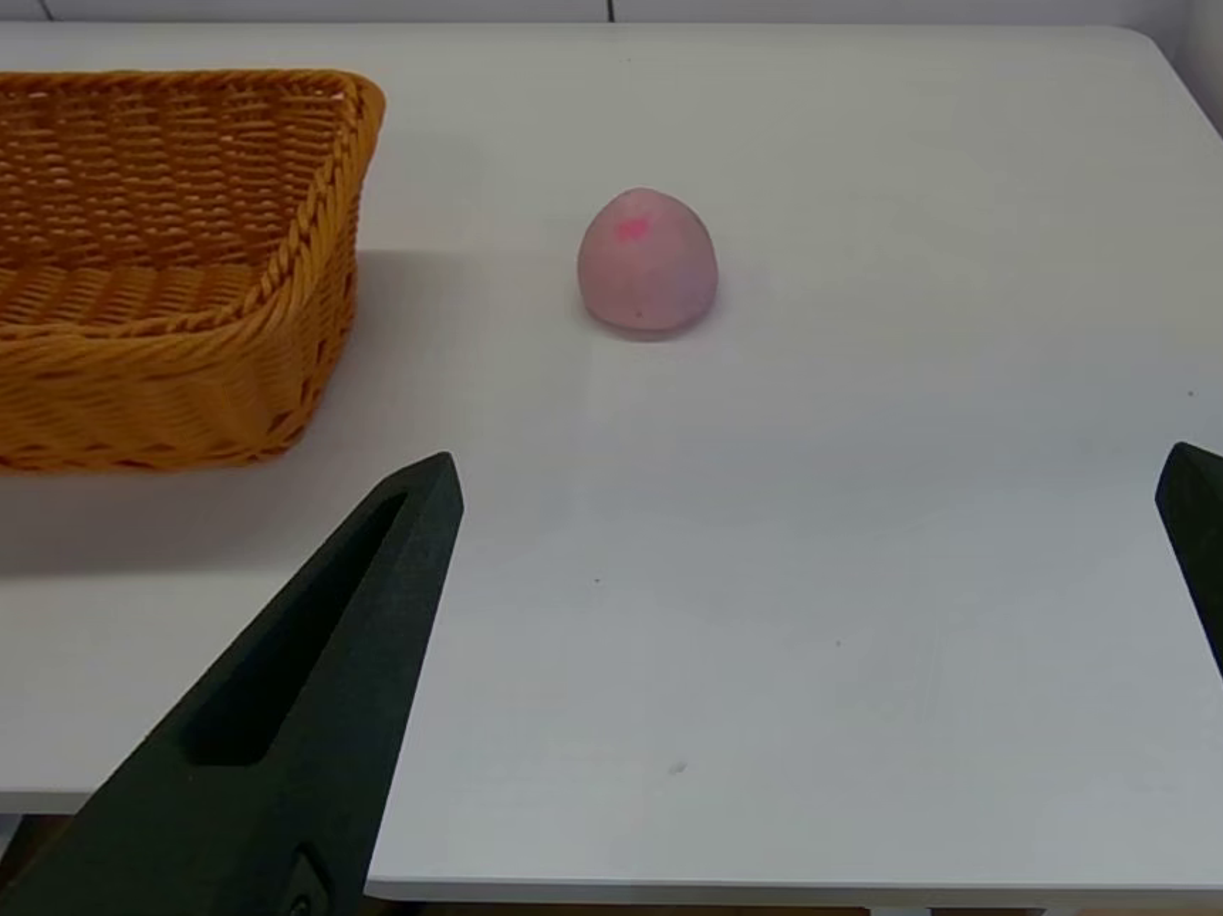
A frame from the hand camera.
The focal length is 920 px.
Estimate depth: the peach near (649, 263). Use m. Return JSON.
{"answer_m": 0.382}
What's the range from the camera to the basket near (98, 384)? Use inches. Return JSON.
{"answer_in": 12.1}
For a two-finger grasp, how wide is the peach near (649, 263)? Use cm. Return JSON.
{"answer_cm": 6.0}
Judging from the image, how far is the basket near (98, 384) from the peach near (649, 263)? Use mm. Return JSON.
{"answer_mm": 204}
